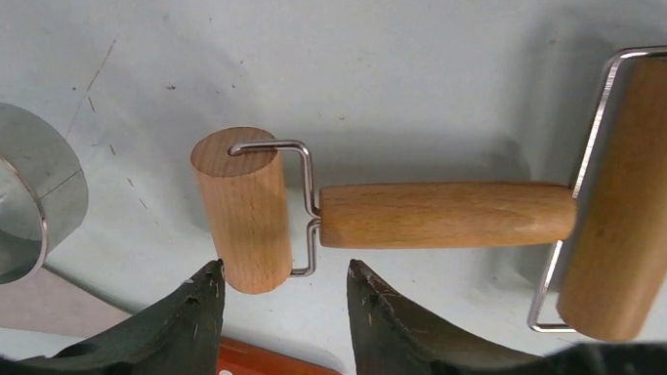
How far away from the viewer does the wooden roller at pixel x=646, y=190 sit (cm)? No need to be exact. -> 14 centimetres
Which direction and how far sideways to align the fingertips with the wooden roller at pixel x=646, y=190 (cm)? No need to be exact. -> Right 12 centimetres
